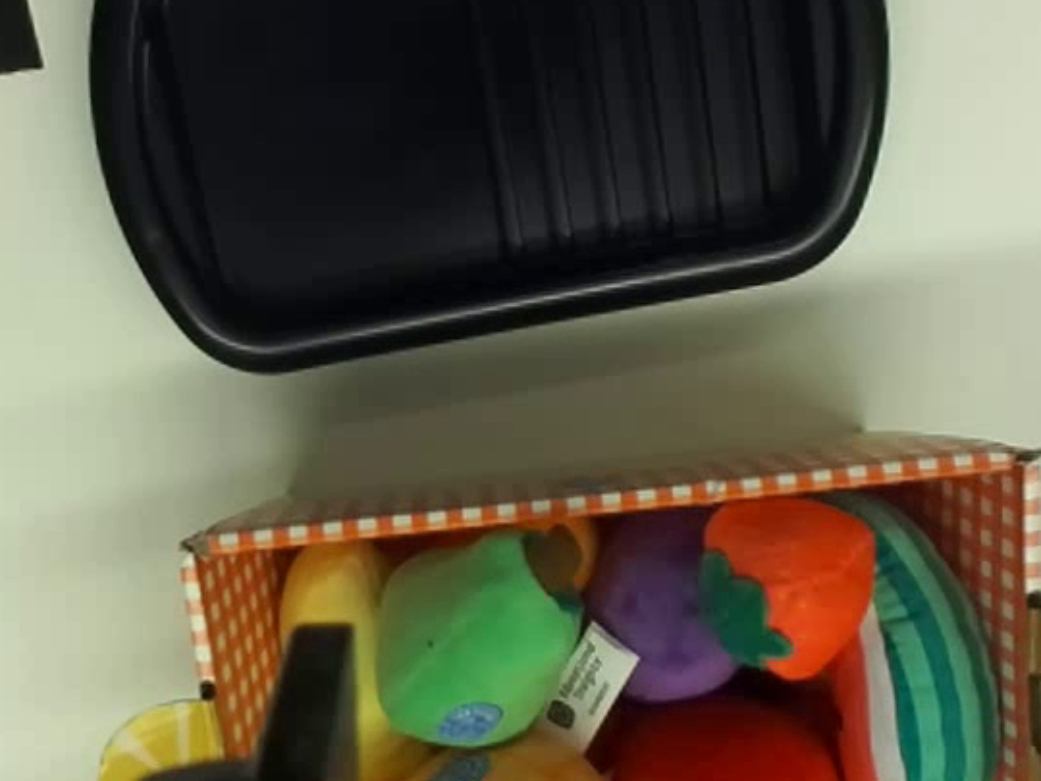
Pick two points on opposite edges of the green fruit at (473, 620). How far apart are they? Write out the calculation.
Real size ≈ 6.4 cm
Endpoints: (463, 544), (491, 745)
Apparent size = √((491 − 463)² + (745 − 544)²) = 203 px
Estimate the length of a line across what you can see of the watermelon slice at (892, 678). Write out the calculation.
Real size ≈ 4.9 cm
Endpoints: (829, 688), (987, 664)
Apparent size = √((987 − 829)² + (688 − 664)²) = 160 px
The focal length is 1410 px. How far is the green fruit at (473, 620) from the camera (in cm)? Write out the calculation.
Distance = focal length × real size / apparent size = 1410 × 6.4 / 203 = 44.5 cm
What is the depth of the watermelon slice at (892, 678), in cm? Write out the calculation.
Distance = focal length × real size / apparent size = 1410 × 4.9 / 160 = 43.2 cm
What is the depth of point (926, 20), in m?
0.47
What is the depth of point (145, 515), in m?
0.53
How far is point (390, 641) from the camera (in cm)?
43.9
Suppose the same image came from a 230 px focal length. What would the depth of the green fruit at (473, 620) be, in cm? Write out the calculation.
Distance = focal length × real size / apparent size = 230 × 6.4 / 203 = 7.3 cm
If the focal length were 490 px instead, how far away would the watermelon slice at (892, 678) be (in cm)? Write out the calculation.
Distance = focal length × real size / apparent size = 490 × 4.9 / 160 = 15.0 cm
